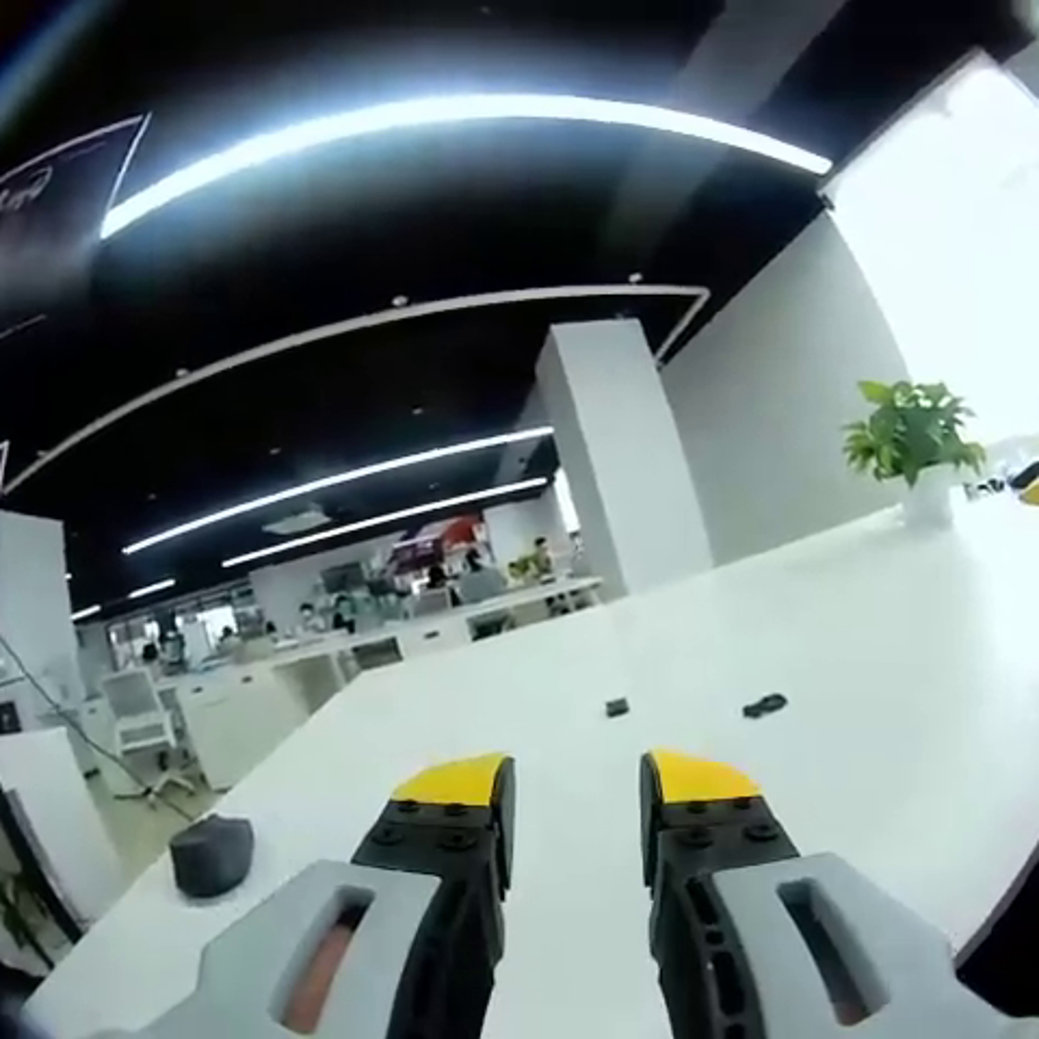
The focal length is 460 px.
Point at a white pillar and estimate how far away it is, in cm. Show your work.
Position in the image: (620, 449)
Endpoints: (566, 468), (678, 436)
Size in the image = √((678 − 566)² + (468 − 436)²) = 116 px
True size ≈ 89.3 cm
Depth = focal length × true size / size in the image = 460 × 89.3 / 116 = 354.1 cm
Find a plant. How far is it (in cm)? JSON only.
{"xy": [914, 427], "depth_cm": 78.1}
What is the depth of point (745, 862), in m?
0.057
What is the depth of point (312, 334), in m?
2.543
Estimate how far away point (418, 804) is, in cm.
8.1
